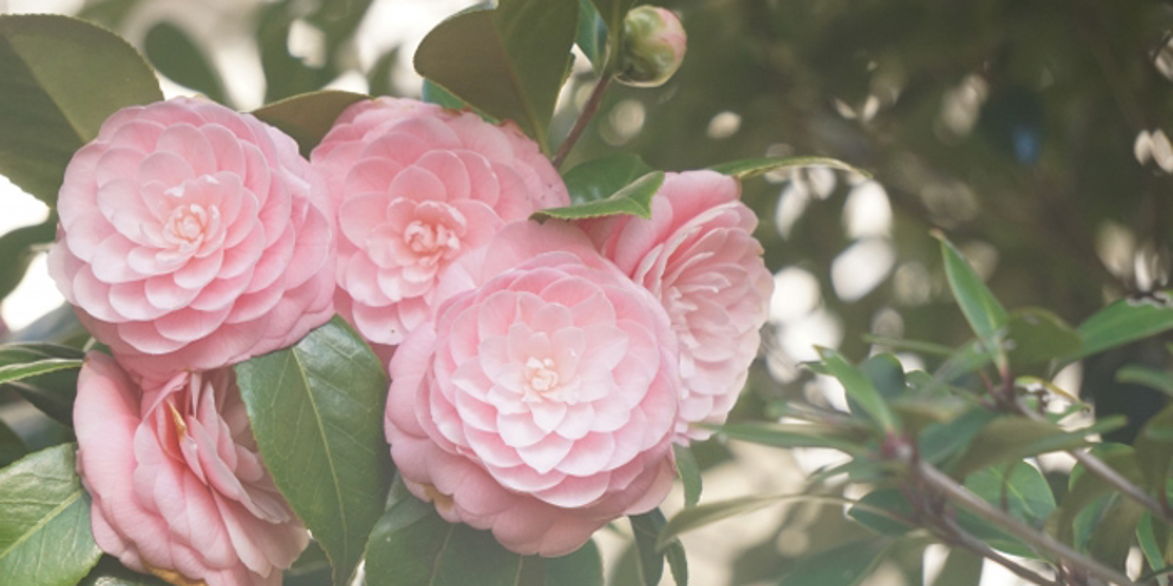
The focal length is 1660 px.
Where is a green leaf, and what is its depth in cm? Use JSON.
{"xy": [780, 164], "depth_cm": 43.1}
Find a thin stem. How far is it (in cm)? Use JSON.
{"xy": [582, 119], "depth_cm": 45.3}
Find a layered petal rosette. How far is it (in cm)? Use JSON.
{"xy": [537, 392], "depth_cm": 39.4}
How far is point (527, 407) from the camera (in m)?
0.39
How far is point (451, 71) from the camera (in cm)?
44.1
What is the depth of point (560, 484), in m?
0.39
